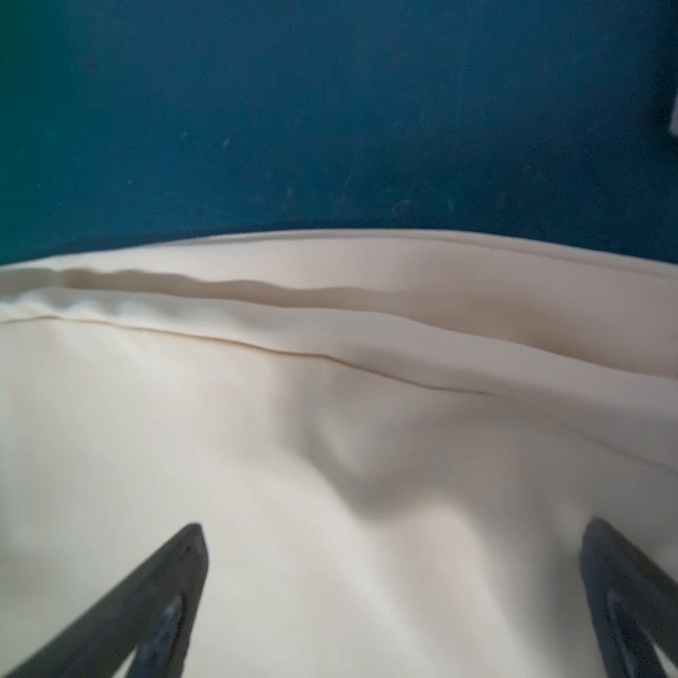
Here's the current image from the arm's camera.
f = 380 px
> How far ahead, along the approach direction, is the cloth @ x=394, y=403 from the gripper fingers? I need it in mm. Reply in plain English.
The forward offset of the cloth @ x=394, y=403 from the gripper's fingertips along the approach axis is 30 mm.
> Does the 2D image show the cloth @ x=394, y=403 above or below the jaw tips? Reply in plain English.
The cloth @ x=394, y=403 appears above the jaw tips in the 2D image.
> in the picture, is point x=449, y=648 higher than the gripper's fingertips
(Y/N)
N.
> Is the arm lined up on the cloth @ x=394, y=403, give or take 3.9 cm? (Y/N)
Y.
